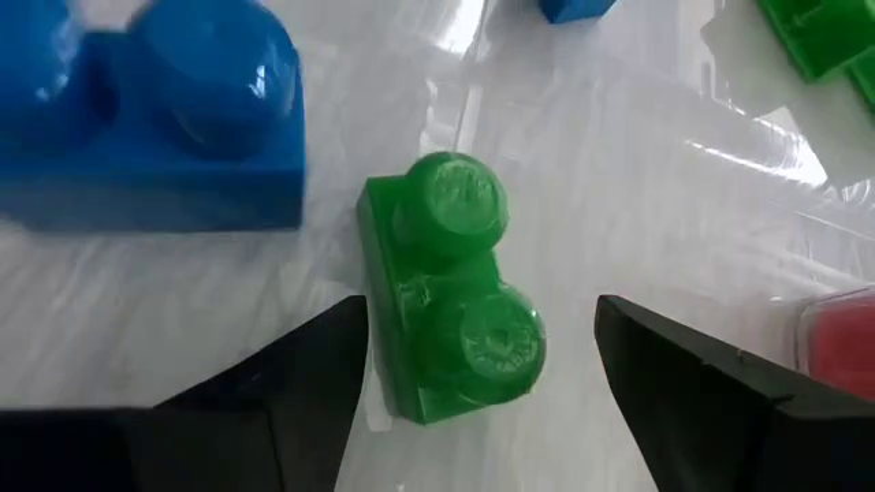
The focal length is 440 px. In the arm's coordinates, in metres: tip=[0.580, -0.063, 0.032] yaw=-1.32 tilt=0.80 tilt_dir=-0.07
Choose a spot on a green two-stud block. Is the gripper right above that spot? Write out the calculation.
Green two-stud block: at (449, 284)
Spot straight below the gripper: (477, 321)
Error right in the picture ~ -0.010 m
Error up in the picture ~ 0.007 m
Picture right, in the arm's axes = (cos(yaw), sin(yaw)) = (cos(-1.32), sin(-1.32)) = (0.248, -0.969)
Picture up, in the arm's axes = (-sin(yaw), cos(yaw)) = (0.969, 0.248)
Move = error right * picture right + error up * picture up = -0.010 * (0.248, -0.969) + 0.007 * (0.969, 0.248) = (0.004, 0.011) m
Goal = tip + move = (0.580, -0.063) + (0.004, 0.011) = (0.584, -0.052) m
Length of the move = sqrt(0.004**2 + 0.011**2) = 0.012 m
Lined up (within 0.02 m)? 0.012 < 0.02, so yes
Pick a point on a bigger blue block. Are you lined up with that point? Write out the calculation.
Bigger blue block: at (151, 130)
Spot straight below the gripper: (477, 321)
Error right in the picture ~ -0.074 m
Error up in the picture ~ 0.027 m
Picture right, in the arm's axes = (cos(yaw), sin(yaw)) = (cos(-1.32), sin(-1.32)) = (0.248, -0.969)
Picture up, in the arm's axes = (-sin(yaw), cos(yaw)) = (0.969, 0.248)
Move = error right * picture right + error up * picture up = -0.074 * (0.248, -0.969) + 0.027 * (0.969, 0.248) = (0.008, 0.078) m
Goal = tip + move = (0.580, -0.063) + (0.008, 0.078) = (0.588, 0.015) m
Length of the move = sqrt(0.008**2 + 0.078**2) = 0.078 m
Lined up (within 0.02 m)? 0.078 >= 0.02, so no
